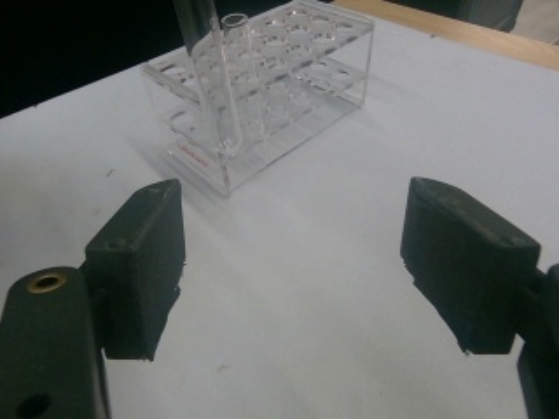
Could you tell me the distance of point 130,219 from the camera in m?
0.079

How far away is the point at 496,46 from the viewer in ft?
1.425

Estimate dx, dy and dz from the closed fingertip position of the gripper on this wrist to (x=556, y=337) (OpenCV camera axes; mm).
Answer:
(39, 14, -51)

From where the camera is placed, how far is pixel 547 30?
1.920 meters

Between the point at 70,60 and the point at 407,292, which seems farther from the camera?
the point at 70,60

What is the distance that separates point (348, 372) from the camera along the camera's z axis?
0.595 ft

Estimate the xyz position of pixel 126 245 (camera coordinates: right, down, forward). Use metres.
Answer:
(-0.029, 0.007, 0.070)

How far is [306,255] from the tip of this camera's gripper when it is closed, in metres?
0.119

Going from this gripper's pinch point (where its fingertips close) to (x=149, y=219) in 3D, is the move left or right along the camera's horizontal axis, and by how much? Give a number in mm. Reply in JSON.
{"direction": "left", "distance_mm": 32}

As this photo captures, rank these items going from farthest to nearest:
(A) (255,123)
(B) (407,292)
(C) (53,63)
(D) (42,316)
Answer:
(C) (53,63) → (A) (255,123) → (B) (407,292) → (D) (42,316)

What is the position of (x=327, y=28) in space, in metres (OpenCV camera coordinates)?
(0.036, -0.135, 0.283)

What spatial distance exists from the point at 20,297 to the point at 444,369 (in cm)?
17.9

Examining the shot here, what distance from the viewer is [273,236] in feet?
0.786

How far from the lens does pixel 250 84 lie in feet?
0.773

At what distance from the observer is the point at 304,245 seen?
233 millimetres

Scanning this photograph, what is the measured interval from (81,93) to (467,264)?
403 millimetres

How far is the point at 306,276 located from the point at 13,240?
0.650ft

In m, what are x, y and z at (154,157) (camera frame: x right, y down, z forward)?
(-0.100, -0.041, 0.299)

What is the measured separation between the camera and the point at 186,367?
0.612 feet

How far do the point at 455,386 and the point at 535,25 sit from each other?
94.40 inches

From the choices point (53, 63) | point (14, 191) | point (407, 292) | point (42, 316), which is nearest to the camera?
point (42, 316)

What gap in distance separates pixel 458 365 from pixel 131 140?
28.2cm

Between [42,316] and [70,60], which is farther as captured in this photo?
[70,60]

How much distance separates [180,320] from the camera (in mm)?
204

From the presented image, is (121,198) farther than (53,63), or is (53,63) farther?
(53,63)

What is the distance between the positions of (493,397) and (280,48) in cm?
23.9

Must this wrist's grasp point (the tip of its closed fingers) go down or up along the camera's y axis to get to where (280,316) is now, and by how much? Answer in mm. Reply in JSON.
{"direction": "down", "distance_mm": 51}
